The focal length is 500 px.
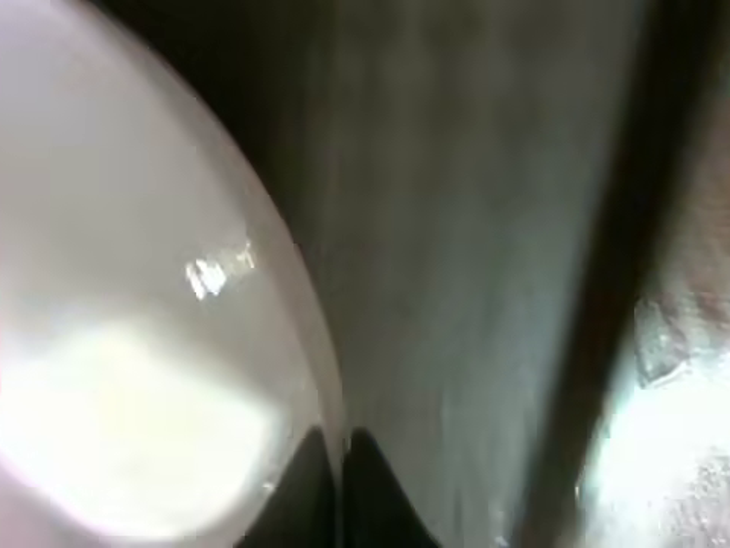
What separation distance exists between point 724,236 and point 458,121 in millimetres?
71

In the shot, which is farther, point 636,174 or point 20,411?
point 20,411

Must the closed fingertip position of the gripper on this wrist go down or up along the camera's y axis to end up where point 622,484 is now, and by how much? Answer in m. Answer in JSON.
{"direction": "down", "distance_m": 0.029}

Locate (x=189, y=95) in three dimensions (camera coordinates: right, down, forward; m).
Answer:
(-0.048, -0.048, 0.131)

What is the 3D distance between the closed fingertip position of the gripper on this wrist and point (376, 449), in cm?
1.5

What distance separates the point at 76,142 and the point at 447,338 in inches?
4.59

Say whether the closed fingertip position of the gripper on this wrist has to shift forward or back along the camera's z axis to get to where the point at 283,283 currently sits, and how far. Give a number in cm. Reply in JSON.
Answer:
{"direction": "forward", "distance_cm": 4.5}

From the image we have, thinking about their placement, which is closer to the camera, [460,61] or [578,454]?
[460,61]

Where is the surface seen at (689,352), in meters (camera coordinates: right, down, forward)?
(0.087, 0.021, 0.136)

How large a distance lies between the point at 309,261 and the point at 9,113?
0.296 feet

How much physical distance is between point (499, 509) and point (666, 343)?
7.3 centimetres

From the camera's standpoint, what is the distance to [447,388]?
5.92 inches

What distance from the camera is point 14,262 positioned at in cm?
13.7

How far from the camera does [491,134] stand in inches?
4.92

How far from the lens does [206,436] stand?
0.458ft

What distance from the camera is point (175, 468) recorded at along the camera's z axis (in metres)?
0.144

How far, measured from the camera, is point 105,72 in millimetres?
127

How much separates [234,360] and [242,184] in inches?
1.91

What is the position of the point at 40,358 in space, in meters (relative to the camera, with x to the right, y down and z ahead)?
(-0.098, 0.026, 0.143)

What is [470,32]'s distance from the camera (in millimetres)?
119

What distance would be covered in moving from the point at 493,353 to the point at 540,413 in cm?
2.4

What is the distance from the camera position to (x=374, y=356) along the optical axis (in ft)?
0.492

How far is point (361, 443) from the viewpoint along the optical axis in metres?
0.083

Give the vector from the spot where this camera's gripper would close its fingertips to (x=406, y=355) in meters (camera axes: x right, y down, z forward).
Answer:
(0.018, -0.010, 0.054)
